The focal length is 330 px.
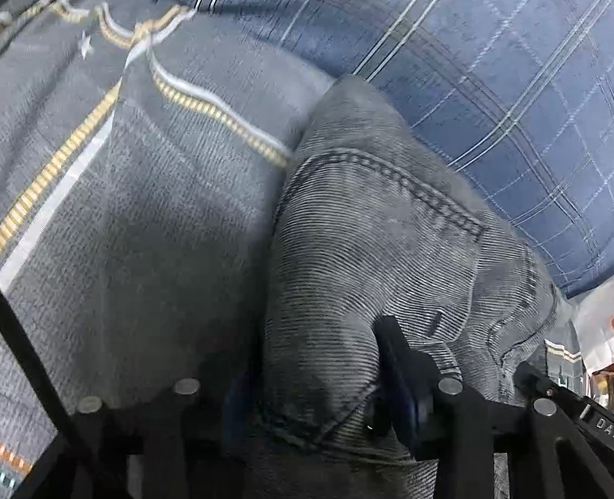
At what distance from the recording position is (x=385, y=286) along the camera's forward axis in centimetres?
11.0

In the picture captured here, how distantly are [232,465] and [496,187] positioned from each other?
405mm

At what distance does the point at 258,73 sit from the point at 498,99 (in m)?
0.24

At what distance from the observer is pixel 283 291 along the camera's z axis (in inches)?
4.14

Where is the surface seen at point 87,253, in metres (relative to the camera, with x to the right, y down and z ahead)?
(-0.080, 0.002, 0.101)

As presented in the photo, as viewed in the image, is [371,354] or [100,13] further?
[100,13]

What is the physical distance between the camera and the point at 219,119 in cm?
16.0

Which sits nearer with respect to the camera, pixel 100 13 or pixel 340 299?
pixel 340 299

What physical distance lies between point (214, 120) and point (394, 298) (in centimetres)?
12.4

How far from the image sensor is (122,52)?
13.8 cm

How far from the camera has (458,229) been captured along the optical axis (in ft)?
0.43

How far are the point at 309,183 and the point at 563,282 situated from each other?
64.5 centimetres

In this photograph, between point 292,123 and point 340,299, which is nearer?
point 340,299

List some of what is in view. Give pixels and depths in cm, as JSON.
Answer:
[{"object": "blue plaid pillow", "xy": [477, 22], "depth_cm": 21.1}, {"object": "grey bedspread", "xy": [101, 205], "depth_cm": 10.9}, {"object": "grey denim pants", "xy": [386, 248], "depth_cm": 11.4}]

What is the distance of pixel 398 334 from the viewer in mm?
100

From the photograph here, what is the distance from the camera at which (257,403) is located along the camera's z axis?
0.303ft

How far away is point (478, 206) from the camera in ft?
0.46

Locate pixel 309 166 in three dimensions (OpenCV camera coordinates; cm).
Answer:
(0.1, -3.2, 12.6)
